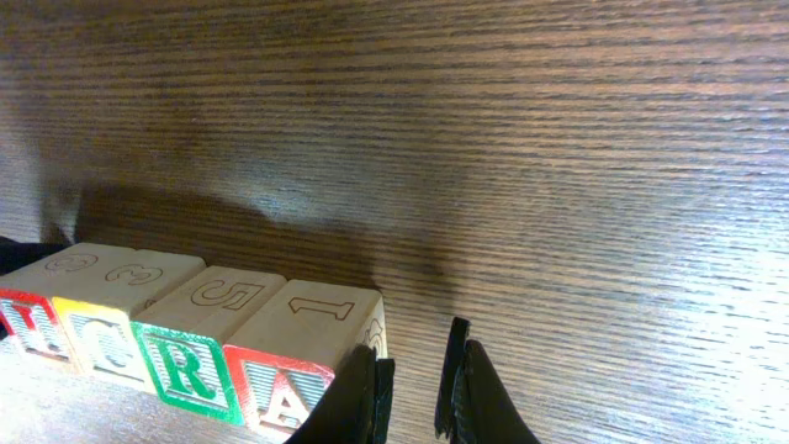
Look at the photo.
1. Hey, is the cube located at (x=96, y=306) within 5.8 in of your fingertips right now? Yes or no?
Yes
2. Hey, is the block located at (x=185, y=327) within 1 in of your fingertips right now? Yes or no?
No
